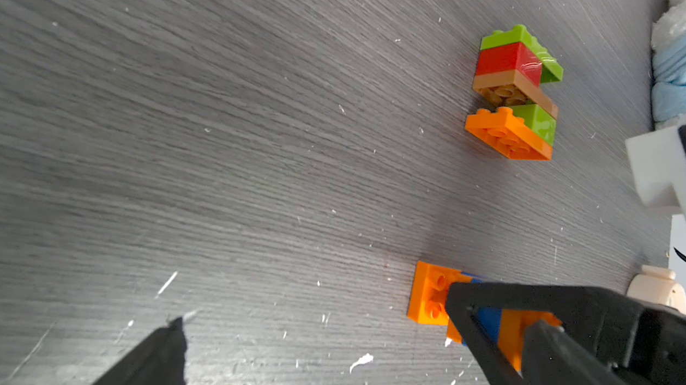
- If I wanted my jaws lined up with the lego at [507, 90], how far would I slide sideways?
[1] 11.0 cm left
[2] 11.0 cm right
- 2
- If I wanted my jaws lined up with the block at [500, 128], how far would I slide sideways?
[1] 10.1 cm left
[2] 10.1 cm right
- 2
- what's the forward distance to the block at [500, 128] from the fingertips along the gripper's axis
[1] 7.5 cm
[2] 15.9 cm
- 2
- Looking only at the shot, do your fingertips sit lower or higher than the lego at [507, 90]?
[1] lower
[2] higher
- 1
